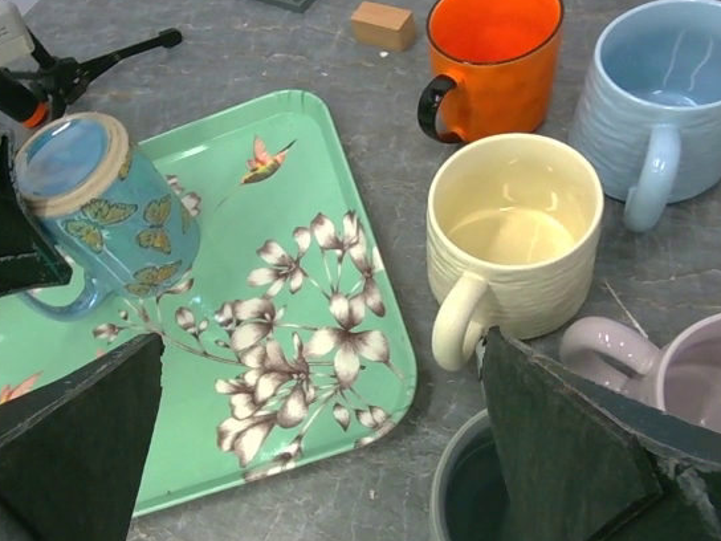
Prompt: how far away is pixel [526, 8] from the camera in this shot
Response: roughly 39.9 centimetres

Prompt: How far back from pixel [489, 159] is pixel [381, 112] along the optical axis?
Response: roughly 12.9 centimetres

Prompt: How far from the camera would you say pixel [514, 188] is?
Response: roughly 37.3 centimetres

Prompt: Distance between pixel [489, 159] and pixel [634, 147] please
Response: roughly 8.6 centimetres

Prompt: From the camera, how far is pixel [630, 194]?
Response: roughly 37.6 centimetres

Prompt: Pixel [122, 129] to pixel [630, 194], how far?
Response: roughly 32.0 centimetres

